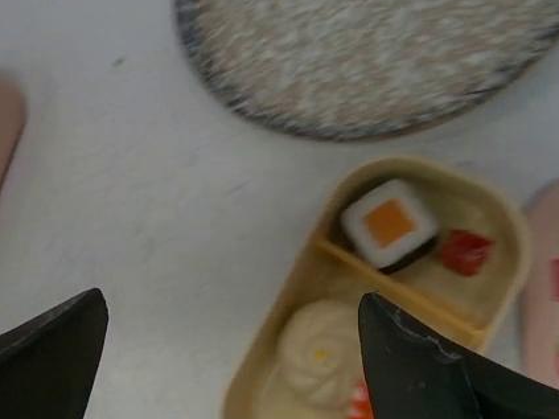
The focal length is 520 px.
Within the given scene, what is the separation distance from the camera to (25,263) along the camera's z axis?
39.2cm

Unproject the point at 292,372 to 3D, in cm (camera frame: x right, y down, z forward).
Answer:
(0.7, 8.6, 26.8)

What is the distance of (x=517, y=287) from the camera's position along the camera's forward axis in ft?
0.778

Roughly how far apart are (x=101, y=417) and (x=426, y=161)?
26.6 centimetres

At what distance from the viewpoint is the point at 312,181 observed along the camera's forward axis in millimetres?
329

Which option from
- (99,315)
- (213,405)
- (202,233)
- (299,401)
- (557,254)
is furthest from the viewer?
(202,233)

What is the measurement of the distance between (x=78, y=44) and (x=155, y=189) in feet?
0.508

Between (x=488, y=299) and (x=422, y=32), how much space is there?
164mm

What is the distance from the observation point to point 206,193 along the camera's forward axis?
35.2 cm

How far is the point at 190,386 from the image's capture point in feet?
1.059

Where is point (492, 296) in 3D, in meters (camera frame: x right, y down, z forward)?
(0.101, 0.042, 0.249)

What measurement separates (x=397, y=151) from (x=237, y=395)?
0.170 meters

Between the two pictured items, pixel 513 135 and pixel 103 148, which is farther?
pixel 103 148

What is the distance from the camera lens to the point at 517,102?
299mm

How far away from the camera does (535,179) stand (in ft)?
0.938

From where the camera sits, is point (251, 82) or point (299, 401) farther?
point (251, 82)

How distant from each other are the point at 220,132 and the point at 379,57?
4.52 inches

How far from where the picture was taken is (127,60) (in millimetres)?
404

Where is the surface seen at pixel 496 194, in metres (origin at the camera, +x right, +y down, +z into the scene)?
(0.102, -0.007, 0.249)

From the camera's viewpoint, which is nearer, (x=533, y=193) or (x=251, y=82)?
(x=533, y=193)

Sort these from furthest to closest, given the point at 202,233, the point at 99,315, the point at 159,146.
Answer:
1. the point at 159,146
2. the point at 202,233
3. the point at 99,315

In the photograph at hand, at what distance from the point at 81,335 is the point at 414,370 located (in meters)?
0.079

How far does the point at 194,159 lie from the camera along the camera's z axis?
36.2 cm
